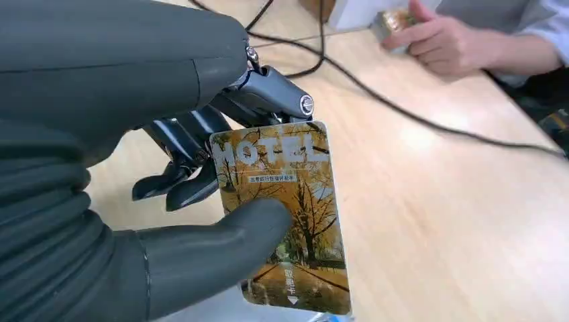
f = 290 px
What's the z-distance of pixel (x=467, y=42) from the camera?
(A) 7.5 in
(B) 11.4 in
B
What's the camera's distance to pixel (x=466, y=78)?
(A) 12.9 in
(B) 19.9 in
A
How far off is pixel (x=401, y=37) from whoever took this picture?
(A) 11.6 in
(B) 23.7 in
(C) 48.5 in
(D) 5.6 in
A
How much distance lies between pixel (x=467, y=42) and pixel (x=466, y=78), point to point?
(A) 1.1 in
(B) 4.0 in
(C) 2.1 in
C
